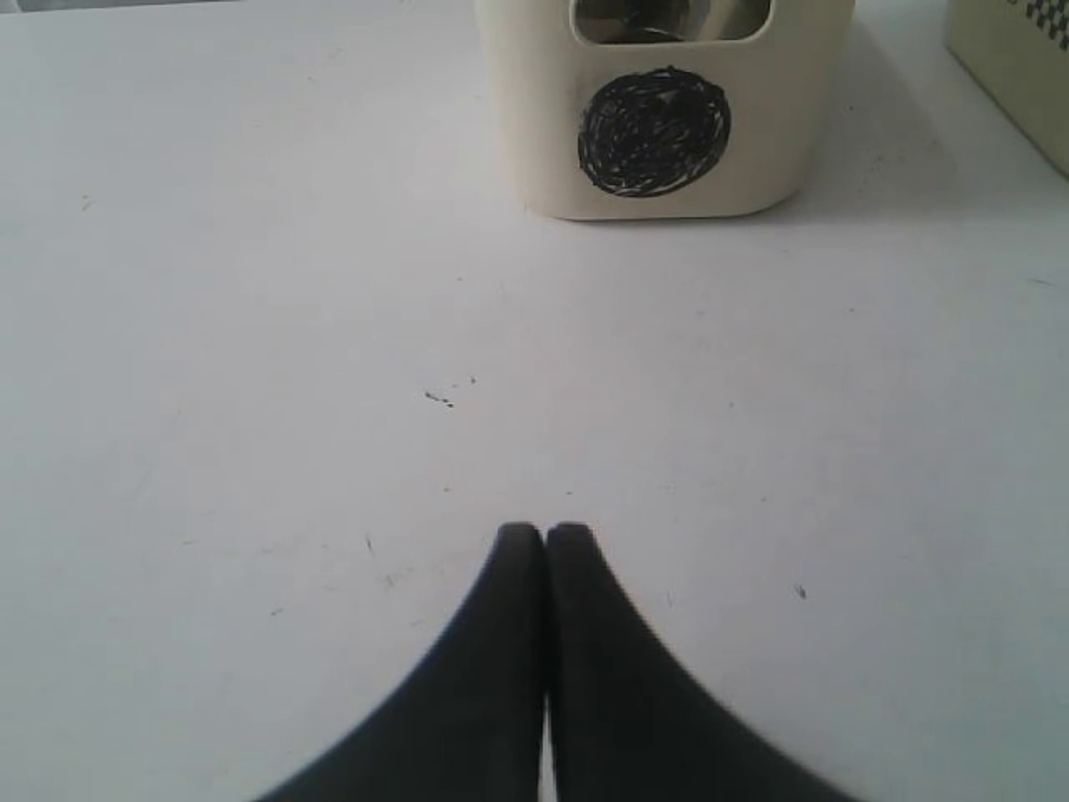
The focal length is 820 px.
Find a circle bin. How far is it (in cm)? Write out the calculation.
Position in the image: (643, 107)
Opposite edges: (496, 109), (824, 109)
Size in the image = 824 - 496 = 328 px
Real size ≈ 14.3 cm
Depth = focal length * real size / size in the image = 820 * 14.3 / 328 = 35.8 cm
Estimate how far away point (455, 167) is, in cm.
45.1
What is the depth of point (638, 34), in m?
0.373
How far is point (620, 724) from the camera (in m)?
0.070
